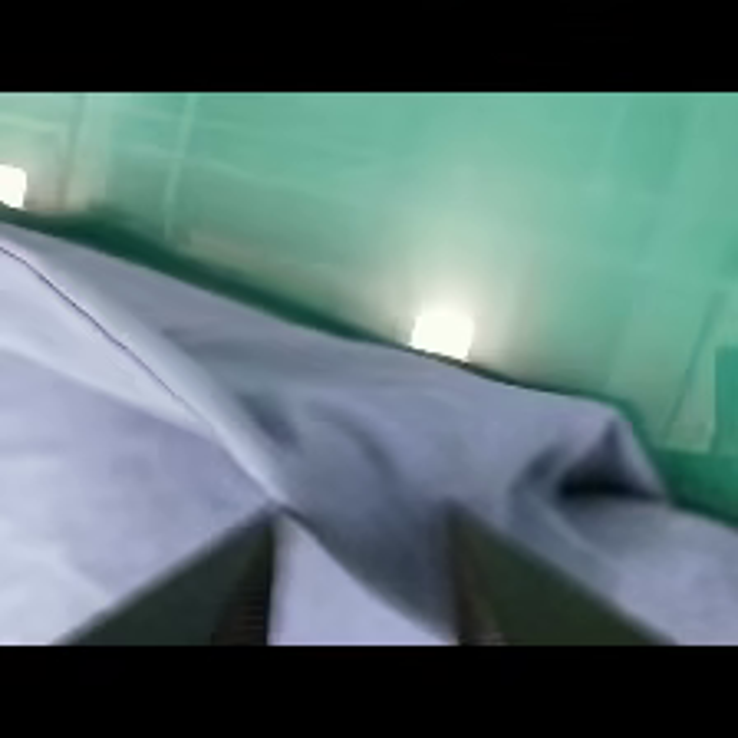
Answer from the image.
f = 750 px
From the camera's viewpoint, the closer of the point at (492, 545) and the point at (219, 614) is the point at (219, 614).
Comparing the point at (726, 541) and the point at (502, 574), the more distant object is the point at (726, 541).
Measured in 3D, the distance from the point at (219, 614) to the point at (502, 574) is 5.1 centimetres.
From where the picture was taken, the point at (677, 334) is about 24.6 centimetres away.
